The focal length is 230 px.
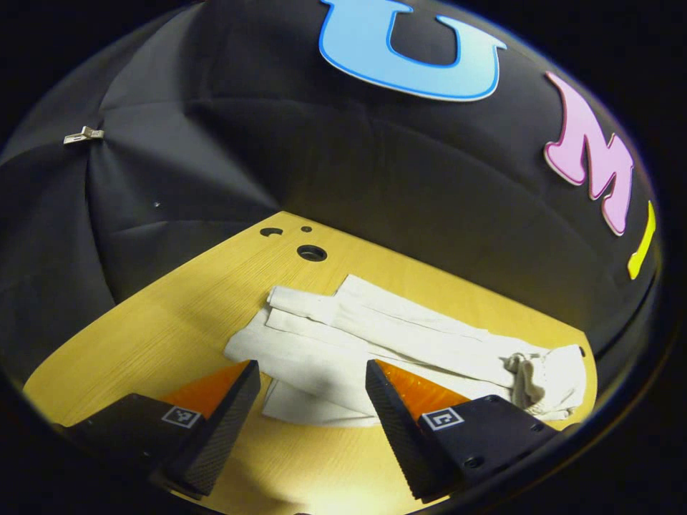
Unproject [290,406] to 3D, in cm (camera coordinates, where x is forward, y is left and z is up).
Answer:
(16.5, 4.3, -15.6)

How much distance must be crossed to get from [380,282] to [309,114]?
1.064 ft

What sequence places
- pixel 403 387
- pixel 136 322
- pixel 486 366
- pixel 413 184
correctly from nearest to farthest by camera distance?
pixel 403 387 → pixel 136 322 → pixel 486 366 → pixel 413 184

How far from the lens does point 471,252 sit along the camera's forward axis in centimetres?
38.3

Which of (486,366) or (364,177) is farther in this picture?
(364,177)

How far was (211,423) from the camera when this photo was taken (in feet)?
0.19

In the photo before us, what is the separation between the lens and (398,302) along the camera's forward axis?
30.8cm

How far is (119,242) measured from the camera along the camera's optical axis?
1.146 ft

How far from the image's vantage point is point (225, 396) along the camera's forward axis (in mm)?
84

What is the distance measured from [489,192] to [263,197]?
0.42 meters

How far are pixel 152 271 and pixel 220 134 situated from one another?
16.15 inches

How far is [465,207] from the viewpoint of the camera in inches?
12.92

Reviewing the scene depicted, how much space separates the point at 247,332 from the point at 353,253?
242 millimetres

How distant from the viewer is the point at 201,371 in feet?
0.53

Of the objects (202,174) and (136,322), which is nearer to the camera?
(136,322)

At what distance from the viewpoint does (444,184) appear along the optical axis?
317 millimetres

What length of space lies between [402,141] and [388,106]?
65 millimetres

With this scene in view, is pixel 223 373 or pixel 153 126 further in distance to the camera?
pixel 153 126

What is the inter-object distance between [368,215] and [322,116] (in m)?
0.21

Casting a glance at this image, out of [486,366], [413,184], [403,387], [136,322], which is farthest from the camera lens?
[413,184]

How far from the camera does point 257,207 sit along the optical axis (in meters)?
0.46

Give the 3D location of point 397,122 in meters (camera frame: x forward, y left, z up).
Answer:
(0.273, -0.085, 0.221)

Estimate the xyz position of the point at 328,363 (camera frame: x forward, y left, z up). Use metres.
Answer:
(0.208, 0.012, -0.121)
